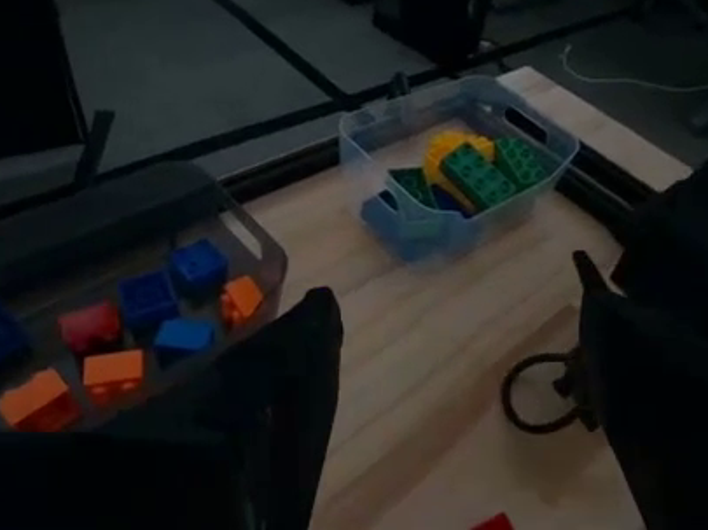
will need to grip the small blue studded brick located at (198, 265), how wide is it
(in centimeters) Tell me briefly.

The real width of the small blue studded brick located at (198, 265) is roughly 3.8 cm.

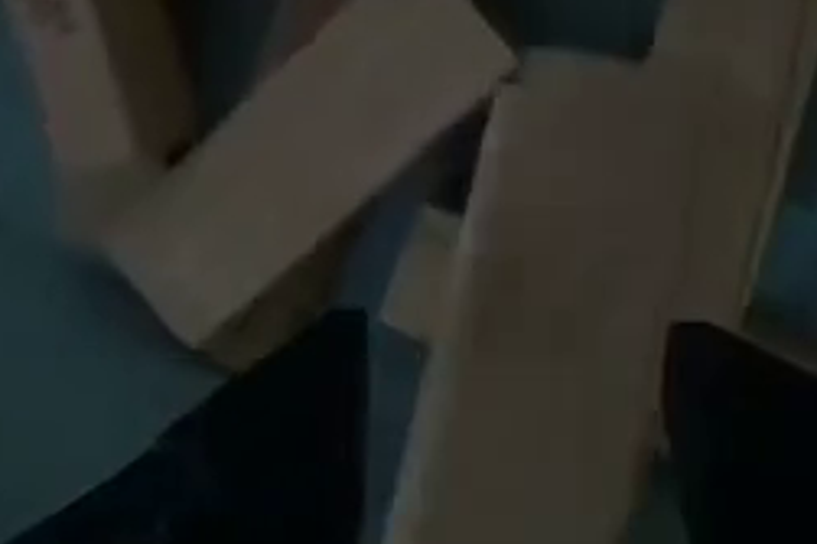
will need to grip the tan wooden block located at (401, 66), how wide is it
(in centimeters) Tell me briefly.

The real width of the tan wooden block located at (401, 66) is roughly 2.4 cm.

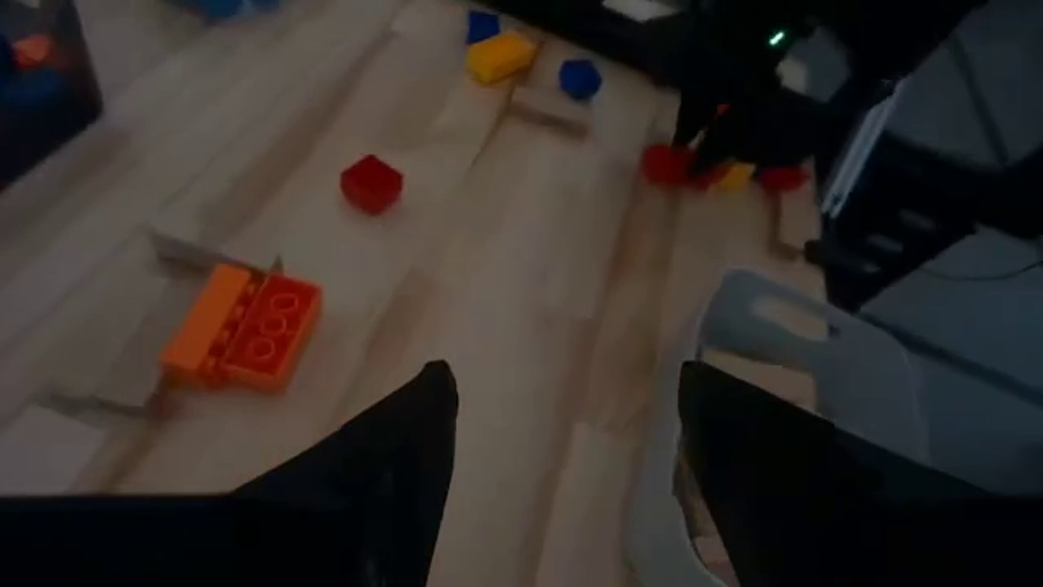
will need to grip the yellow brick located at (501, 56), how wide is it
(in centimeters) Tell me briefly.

The real width of the yellow brick located at (501, 56) is roughly 3.7 cm.

